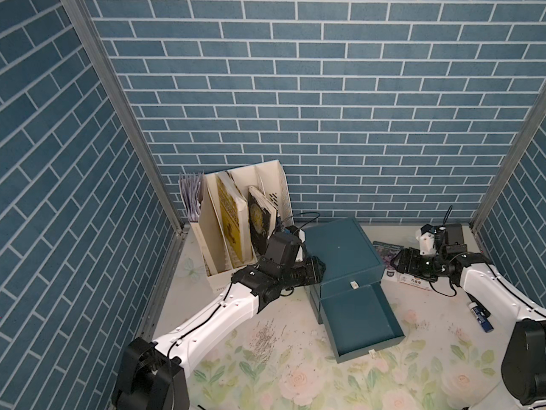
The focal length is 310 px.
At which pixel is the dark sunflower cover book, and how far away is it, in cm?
(262, 213), 100.3 cm
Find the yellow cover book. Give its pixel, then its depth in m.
(237, 221), 0.957 m
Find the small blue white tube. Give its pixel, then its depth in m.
(481, 318), 0.964 m
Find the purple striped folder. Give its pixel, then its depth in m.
(191, 184), 0.925 m
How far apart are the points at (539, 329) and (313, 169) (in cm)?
80.3
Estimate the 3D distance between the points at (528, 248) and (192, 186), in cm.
104.5
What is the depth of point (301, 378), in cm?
86.1
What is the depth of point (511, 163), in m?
1.050
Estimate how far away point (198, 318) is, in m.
0.501
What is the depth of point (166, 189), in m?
1.125
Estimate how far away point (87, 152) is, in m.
0.770
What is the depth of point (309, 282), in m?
0.736
